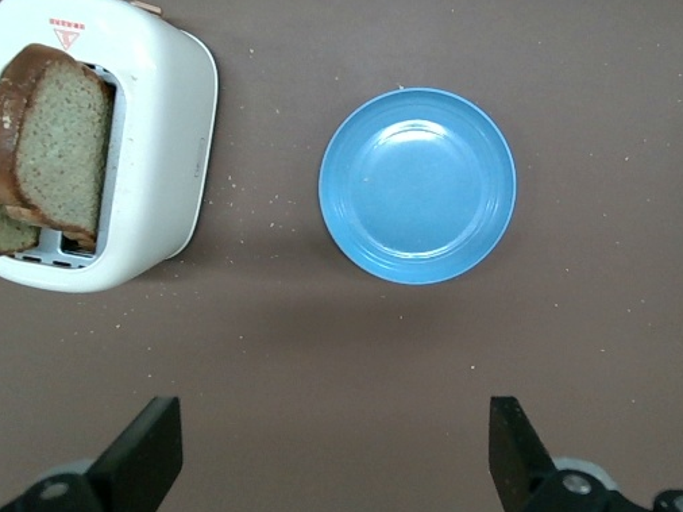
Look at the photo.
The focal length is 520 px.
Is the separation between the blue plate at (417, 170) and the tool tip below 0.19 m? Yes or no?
no
